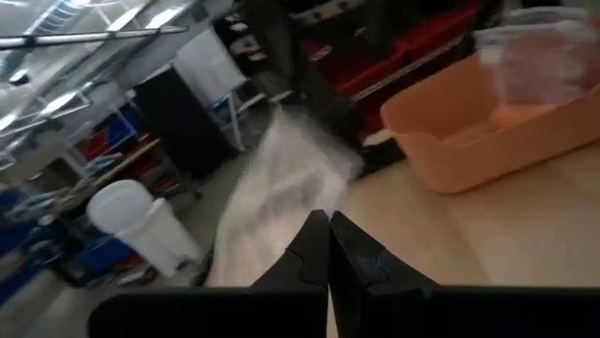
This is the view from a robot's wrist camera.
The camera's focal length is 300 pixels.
the spot at x=117, y=215 compared to the spot at x=96, y=275, nearer	the spot at x=117, y=215
the spot at x=382, y=83 camera distance	1.8 meters
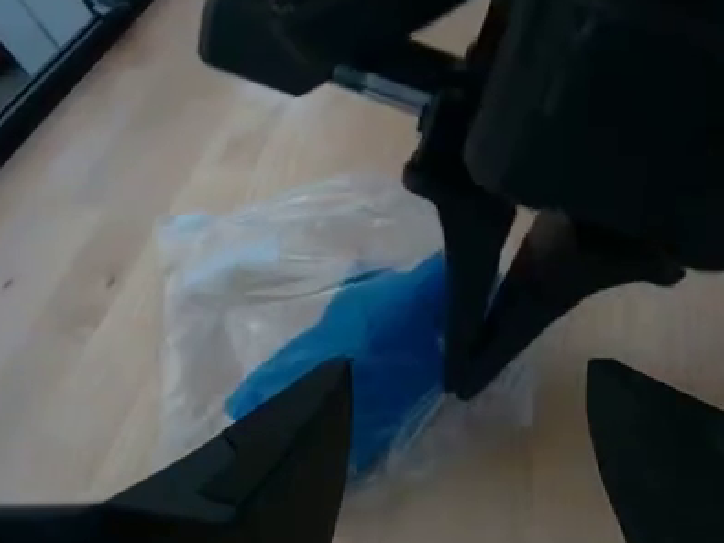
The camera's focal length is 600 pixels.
the spot at x=715, y=542 compared to the spot at x=545, y=498, nearer	the spot at x=715, y=542
the spot at x=482, y=415 camera distance	0.2 meters
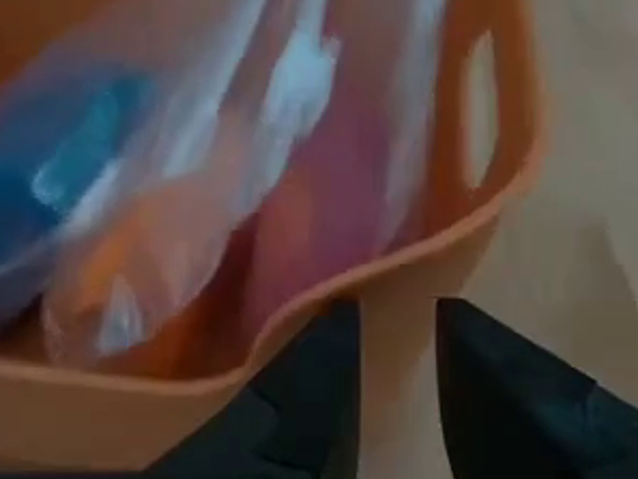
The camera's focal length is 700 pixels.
the spot at x=323, y=426 compared to the spot at x=604, y=220, nearer	the spot at x=323, y=426
the spot at x=44, y=222 camera distance	0.2 meters
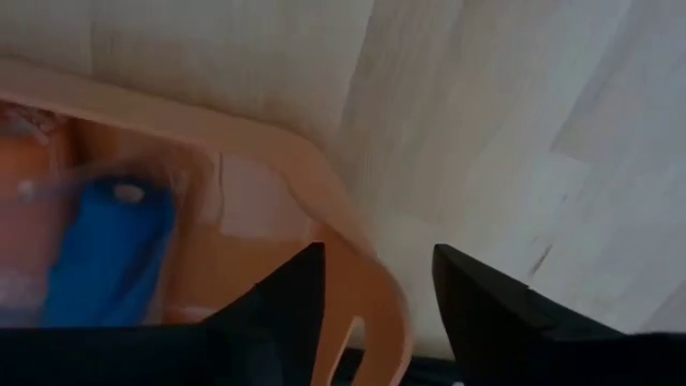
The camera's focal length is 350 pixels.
the spot at x=334, y=95 camera distance	0.2 meters
